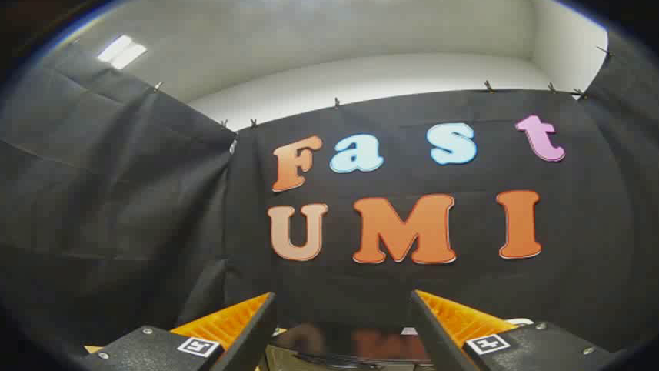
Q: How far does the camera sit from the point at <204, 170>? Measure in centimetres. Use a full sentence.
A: The z-distance from the camera to the point at <204, 170> is 114.3 centimetres.
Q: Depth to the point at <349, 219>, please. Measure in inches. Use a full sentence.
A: In camera coordinates, the point at <349, 219> has a depth of 39.0 inches.
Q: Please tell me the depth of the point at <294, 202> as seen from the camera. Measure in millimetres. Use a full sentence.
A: The distance between the lens and the point at <294, 202> is 1127 millimetres.
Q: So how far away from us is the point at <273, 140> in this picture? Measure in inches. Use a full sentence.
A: Relative to the camera, the point at <273, 140> sits at a depth of 50.9 inches.
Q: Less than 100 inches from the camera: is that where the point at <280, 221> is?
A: Yes.
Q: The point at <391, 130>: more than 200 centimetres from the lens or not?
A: No.
